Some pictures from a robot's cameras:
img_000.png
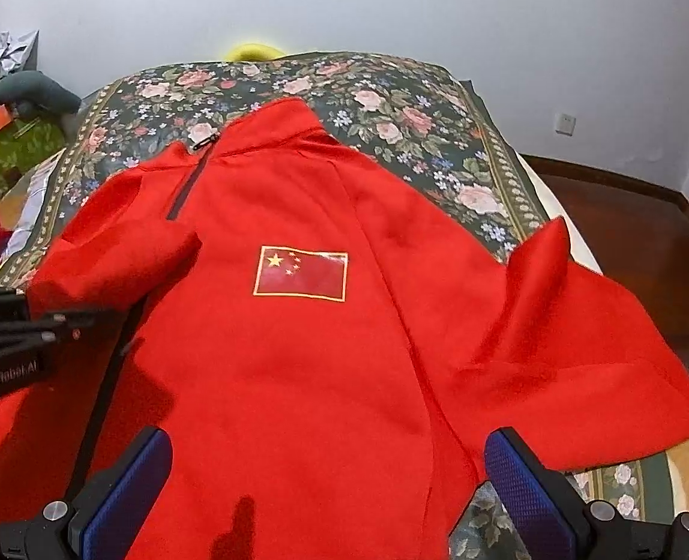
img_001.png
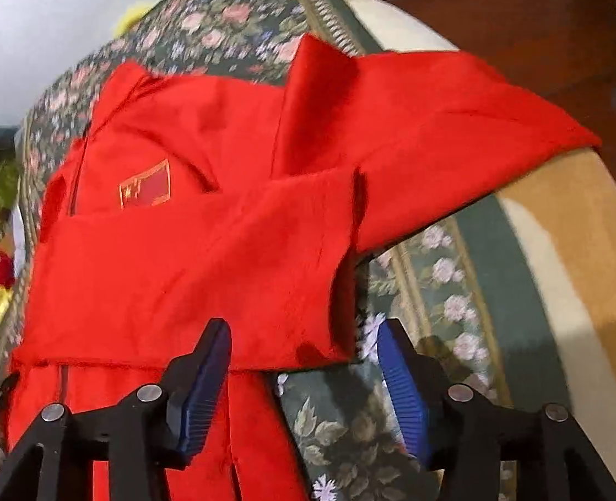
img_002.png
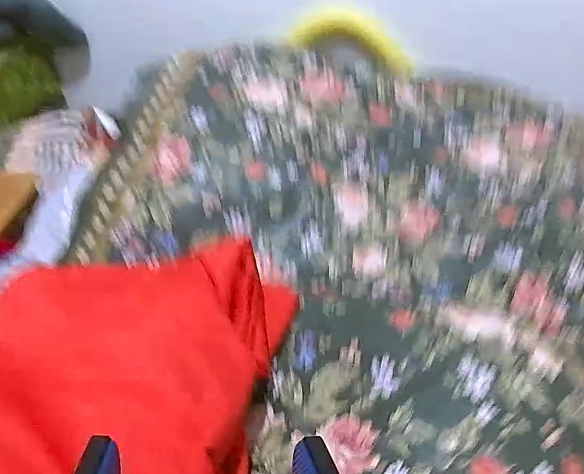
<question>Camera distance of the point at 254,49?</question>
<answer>I'd say 593 mm.</answer>
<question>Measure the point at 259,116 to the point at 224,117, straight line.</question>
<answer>Somewhere around 38 mm.</answer>
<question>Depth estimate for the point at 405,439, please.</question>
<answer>242 mm, roughly.</answer>
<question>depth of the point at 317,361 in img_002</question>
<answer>That's 315 mm.</answer>
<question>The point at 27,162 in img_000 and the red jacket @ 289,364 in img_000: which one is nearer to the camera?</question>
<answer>Going with the red jacket @ 289,364 in img_000.</answer>
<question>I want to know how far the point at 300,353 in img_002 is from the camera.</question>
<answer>324 mm.</answer>
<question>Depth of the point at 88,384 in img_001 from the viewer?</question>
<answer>212 mm or so.</answer>
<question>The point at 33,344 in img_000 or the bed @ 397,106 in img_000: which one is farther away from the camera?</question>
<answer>I'd go with the bed @ 397,106 in img_000.</answer>
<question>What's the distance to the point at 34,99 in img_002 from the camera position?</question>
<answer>Somewhere near 1431 mm.</answer>
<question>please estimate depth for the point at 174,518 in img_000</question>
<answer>The camera is 128 mm from the point at 174,518 in img_000.</answer>
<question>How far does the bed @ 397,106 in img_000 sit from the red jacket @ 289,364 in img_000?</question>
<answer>It comes to 419 mm.</answer>
